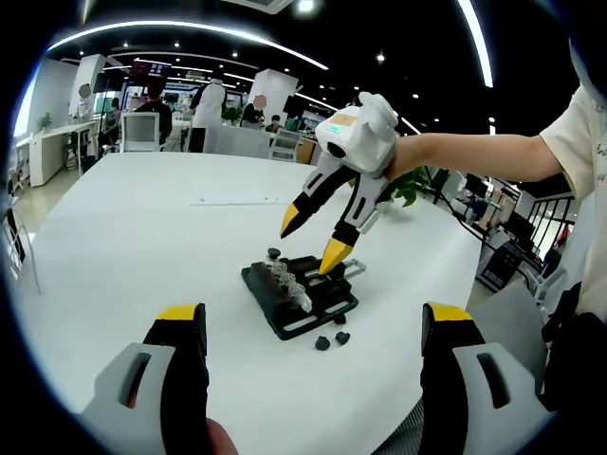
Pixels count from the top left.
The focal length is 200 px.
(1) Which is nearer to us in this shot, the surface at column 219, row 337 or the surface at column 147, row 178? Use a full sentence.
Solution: Comparing the surface at column 219, row 337 with the surface at column 147, row 178, the nearer to the camera is the surface at column 219, row 337.
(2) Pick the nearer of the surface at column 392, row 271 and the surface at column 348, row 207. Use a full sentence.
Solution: Checking the surface at column 392, row 271 against the surface at column 348, row 207, the one with less depth is the surface at column 348, row 207.
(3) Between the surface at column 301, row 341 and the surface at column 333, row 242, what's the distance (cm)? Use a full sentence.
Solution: The direct distance between the surface at column 301, row 341 and the surface at column 333, row 242 works out to 13.7 centimeters.
